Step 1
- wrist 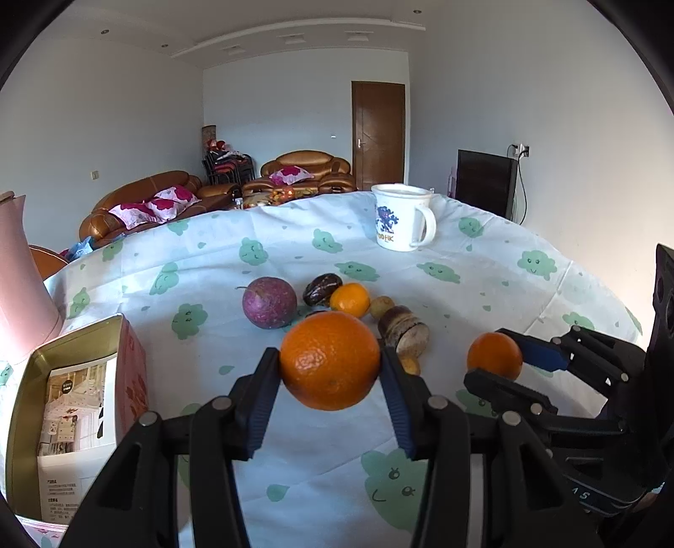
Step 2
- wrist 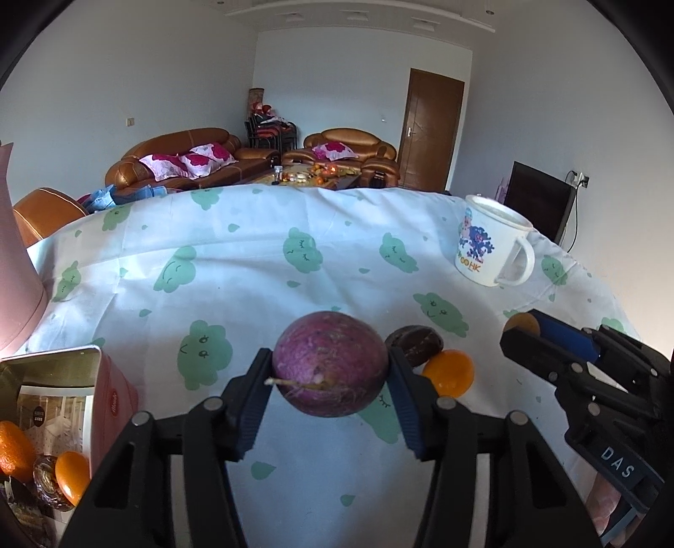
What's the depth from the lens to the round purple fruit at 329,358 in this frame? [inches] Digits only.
3.7
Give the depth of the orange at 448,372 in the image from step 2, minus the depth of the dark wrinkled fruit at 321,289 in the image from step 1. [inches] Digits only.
-4.3
